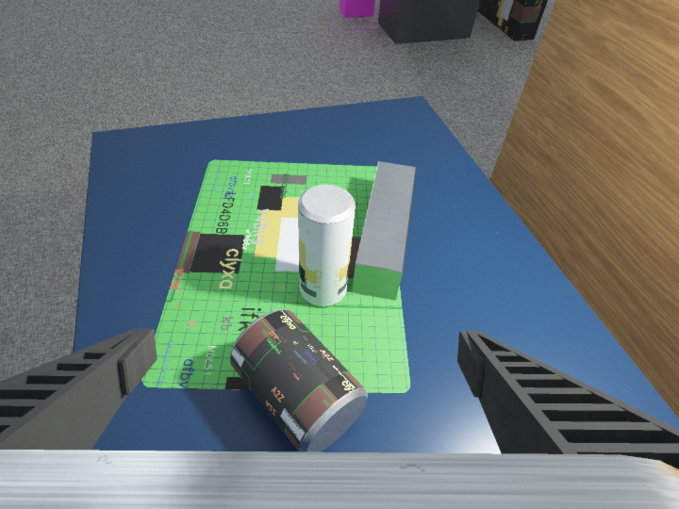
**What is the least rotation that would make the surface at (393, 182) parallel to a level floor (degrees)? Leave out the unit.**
0

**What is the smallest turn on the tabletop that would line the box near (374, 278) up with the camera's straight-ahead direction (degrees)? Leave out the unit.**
7

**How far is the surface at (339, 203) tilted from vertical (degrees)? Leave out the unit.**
90

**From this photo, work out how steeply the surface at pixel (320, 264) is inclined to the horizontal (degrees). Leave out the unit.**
90

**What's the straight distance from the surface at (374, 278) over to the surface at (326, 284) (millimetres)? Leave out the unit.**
56

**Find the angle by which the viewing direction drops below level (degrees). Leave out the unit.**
48

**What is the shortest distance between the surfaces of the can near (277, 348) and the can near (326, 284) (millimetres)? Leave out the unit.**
45

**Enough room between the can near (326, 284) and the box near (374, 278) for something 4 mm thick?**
yes

